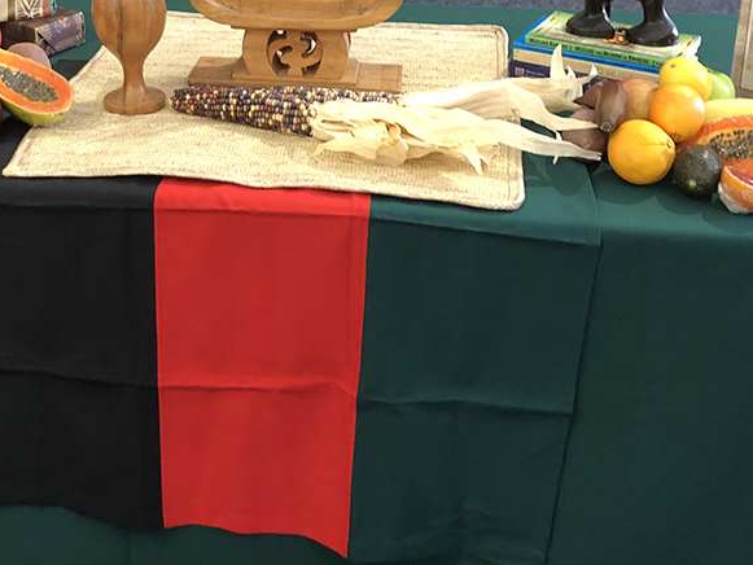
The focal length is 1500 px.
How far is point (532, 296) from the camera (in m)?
1.852
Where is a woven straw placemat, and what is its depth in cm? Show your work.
Pixel: (271, 148)
Edge pixels: (22, 140), (516, 152)
Span in the image = sqrt((516 - 22)**2 + (152 - 140)**2) = 494 px
Actual span ~ 65.7 cm
Depth = focal length * actual span / span in the image = 1500 * 65.7 / 494 = 199.5 cm
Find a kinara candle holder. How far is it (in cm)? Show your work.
Pixel: (294, 31)
Edge pixels: (191, 3), (390, 16)
Span in the image = sqrt((390 - 191)**2 + (16 - 3)**2) = 199 px
Actual span ~ 27.3 cm
Depth = focal length * actual span / span in the image = 1500 * 27.3 / 199 = 205.8 cm
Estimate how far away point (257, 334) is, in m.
1.925
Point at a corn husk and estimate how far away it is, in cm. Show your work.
Pixel: (428, 134)
Edge pixels: (311, 123), (599, 154)
Span in the image = sqrt((599 - 311)**2 + (154 - 123)**2) = 290 px
Actual span ~ 37.4 cm
Depth = focal length * actual span / span in the image = 1500 * 37.4 / 290 = 193.4 cm
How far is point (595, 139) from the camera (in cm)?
194.9
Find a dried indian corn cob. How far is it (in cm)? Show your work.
Pixel: (265, 105)
Edge pixels: (171, 103), (394, 100)
Span in the image = sqrt((394 - 171)**2 + (103 - 100)**2) = 223 px
Actual span ~ 30.3 cm
Depth = focal length * actual span / span in the image = 1500 * 30.3 / 223 = 203.8 cm
